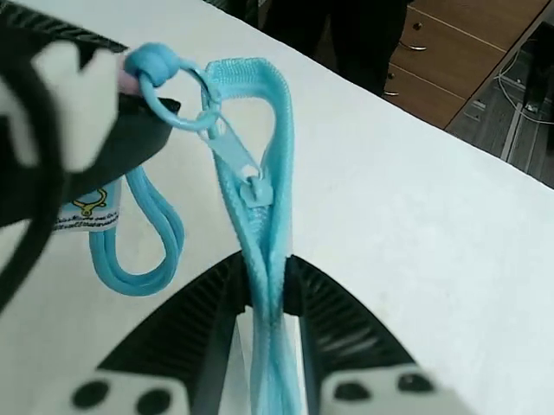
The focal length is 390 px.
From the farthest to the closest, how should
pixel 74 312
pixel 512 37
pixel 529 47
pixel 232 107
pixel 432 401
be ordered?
1. pixel 529 47
2. pixel 512 37
3. pixel 232 107
4. pixel 74 312
5. pixel 432 401

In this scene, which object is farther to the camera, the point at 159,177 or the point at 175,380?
the point at 159,177

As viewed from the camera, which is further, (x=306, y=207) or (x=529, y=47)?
(x=529, y=47)

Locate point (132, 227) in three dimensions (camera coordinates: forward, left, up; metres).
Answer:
(0.348, 0.124, -0.023)

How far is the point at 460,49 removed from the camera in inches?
44.20

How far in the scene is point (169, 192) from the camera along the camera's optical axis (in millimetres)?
370

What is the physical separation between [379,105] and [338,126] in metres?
0.063

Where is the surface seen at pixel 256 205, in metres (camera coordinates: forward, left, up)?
(0.140, 0.005, -0.001)

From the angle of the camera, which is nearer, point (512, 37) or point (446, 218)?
point (446, 218)

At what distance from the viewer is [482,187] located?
17.07 inches

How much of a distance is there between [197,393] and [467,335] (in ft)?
1.132

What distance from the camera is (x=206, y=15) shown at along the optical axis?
489mm

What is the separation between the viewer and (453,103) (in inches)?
49.59

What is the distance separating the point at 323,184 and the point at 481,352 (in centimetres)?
20.8

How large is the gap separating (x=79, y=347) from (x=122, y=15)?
1.220ft

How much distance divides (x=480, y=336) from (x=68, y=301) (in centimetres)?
35.4

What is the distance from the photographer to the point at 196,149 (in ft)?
1.305

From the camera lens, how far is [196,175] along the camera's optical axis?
15.09 inches

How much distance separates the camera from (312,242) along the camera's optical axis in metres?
0.370

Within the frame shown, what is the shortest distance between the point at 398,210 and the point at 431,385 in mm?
340

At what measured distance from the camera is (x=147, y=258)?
337 millimetres

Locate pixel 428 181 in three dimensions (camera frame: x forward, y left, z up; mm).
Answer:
(425, -168, 21)

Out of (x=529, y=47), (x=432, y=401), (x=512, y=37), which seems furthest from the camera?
(x=529, y=47)
